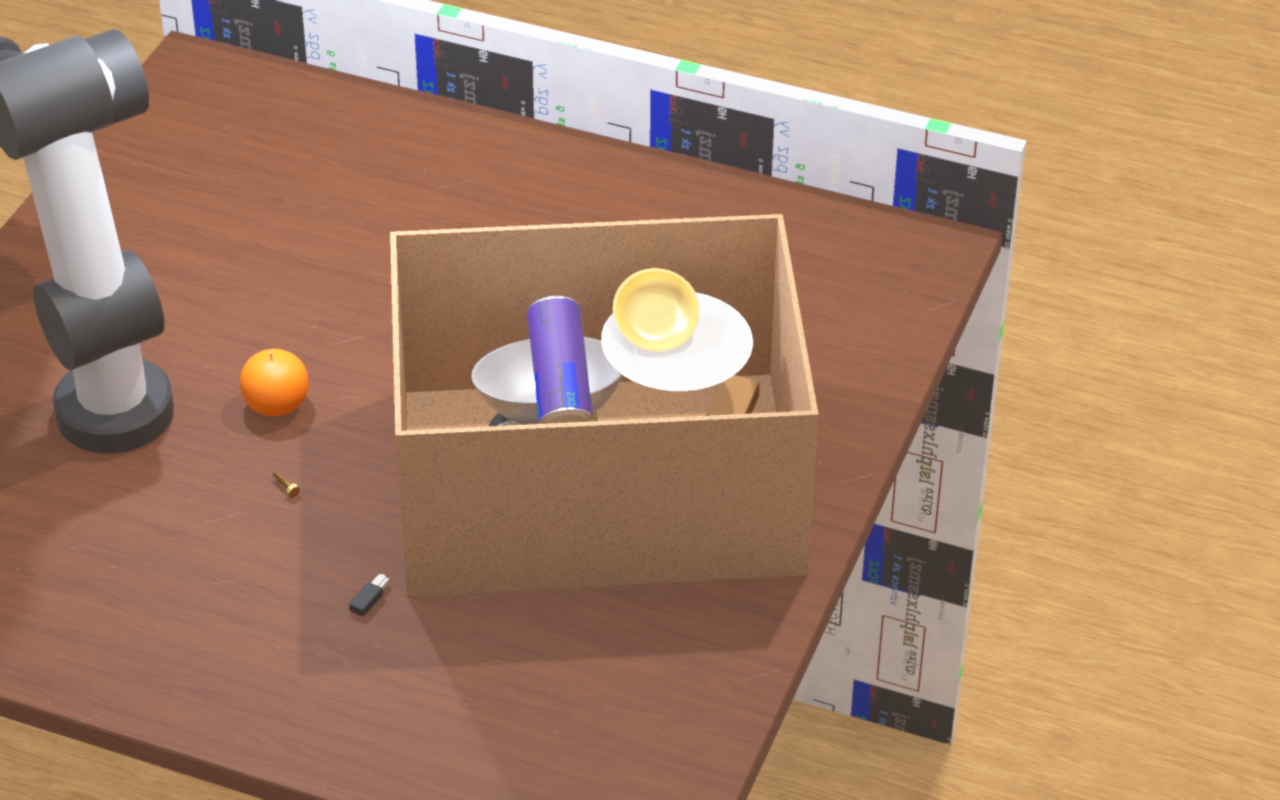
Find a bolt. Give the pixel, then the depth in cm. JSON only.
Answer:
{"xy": [291, 488], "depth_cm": 300.3}

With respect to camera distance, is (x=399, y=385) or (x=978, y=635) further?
(x=978, y=635)

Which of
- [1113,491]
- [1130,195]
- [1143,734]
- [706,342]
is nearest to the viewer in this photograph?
[706,342]

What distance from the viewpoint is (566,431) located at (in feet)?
9.108

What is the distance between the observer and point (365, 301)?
3.238 m

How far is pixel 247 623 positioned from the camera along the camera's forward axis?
9.461 feet

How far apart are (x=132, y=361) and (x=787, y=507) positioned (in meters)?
0.699

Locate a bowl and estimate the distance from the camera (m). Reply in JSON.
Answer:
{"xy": [656, 310], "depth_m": 2.991}

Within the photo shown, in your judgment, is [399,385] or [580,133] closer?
[399,385]

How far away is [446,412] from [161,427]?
11.72 inches

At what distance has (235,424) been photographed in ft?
10.144

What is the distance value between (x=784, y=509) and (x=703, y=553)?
0.315 ft

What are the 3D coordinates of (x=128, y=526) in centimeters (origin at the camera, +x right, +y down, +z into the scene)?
(-51.9, 12.8, 298.1)

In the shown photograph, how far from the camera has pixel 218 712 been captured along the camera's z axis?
2.799 metres

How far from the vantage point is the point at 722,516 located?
287.0 centimetres

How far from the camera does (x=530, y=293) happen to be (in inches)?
119.87

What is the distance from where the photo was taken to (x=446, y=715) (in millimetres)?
2798

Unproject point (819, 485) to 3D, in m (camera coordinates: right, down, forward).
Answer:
(0.185, 0.088, 3.030)

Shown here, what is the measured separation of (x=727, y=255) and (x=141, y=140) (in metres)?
0.808
